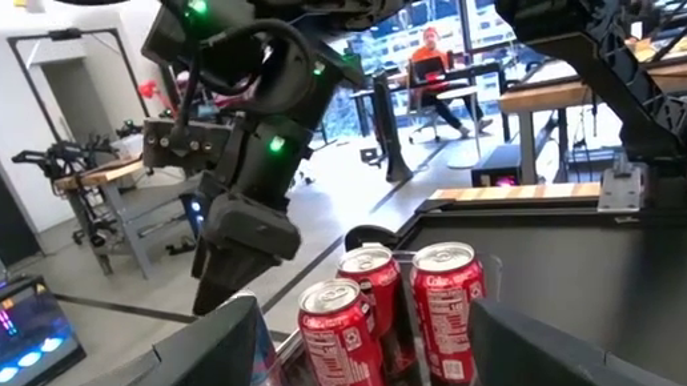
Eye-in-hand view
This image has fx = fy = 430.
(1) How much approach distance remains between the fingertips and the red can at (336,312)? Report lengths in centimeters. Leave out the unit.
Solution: 20.9
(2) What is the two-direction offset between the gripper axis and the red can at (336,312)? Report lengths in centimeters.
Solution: left by 0.3 / down by 11.4
